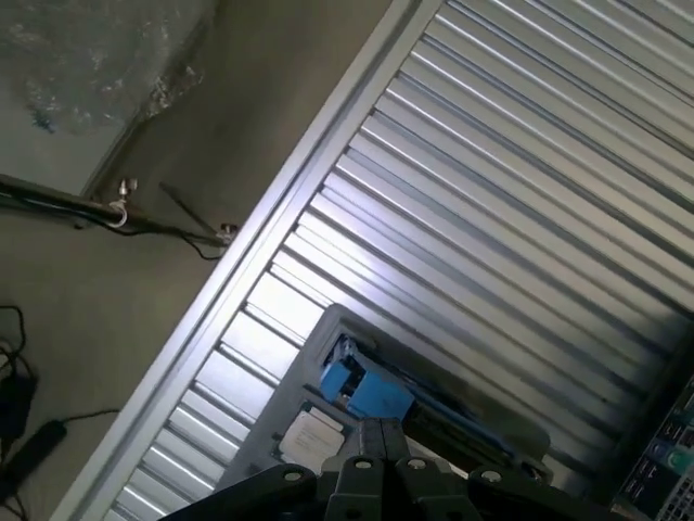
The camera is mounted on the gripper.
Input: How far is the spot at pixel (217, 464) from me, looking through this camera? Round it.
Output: Approximately 0.35 m.
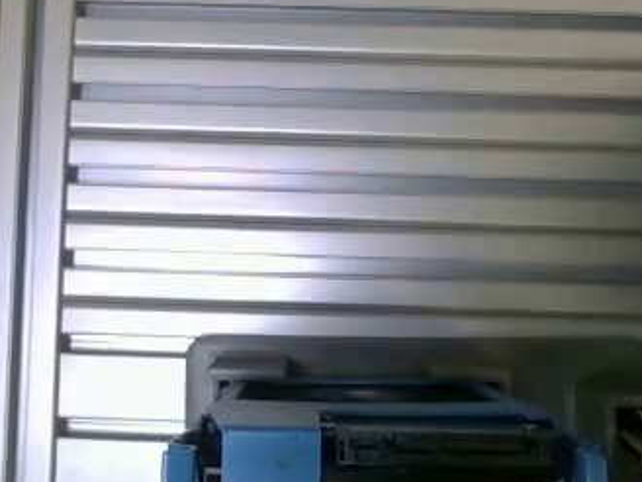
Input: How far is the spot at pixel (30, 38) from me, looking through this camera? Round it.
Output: Approximately 0.37 m.
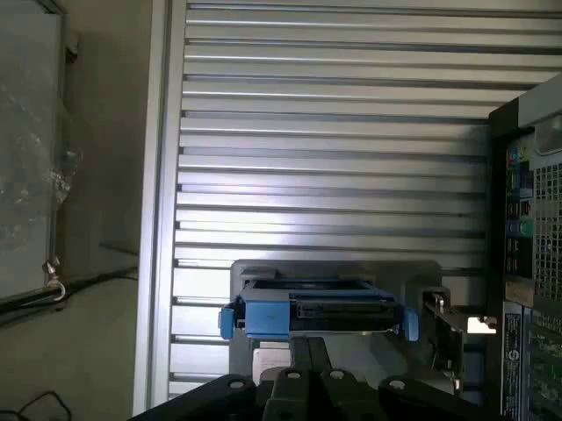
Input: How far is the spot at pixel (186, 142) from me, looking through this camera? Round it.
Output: Approximately 0.37 m.
